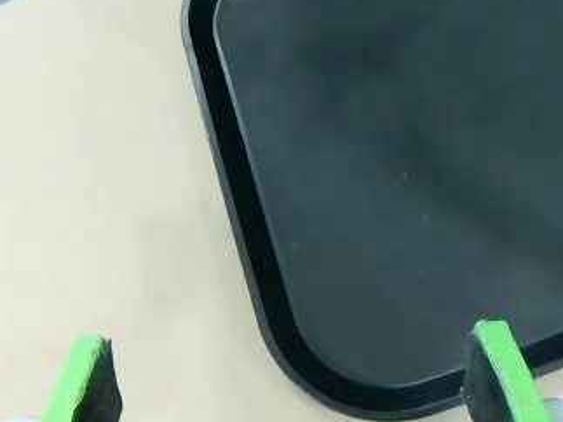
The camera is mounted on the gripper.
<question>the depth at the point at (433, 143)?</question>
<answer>28.8 centimetres, roughly.</answer>
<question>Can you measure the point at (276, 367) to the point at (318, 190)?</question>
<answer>Roughly 8.4 centimetres.</answer>
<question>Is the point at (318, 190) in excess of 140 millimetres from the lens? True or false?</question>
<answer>true</answer>
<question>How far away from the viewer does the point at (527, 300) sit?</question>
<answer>I'd say 26.4 centimetres.</answer>
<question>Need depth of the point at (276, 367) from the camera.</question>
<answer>About 28.3 centimetres from the camera.</answer>
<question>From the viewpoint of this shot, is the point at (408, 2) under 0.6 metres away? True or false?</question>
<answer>true</answer>
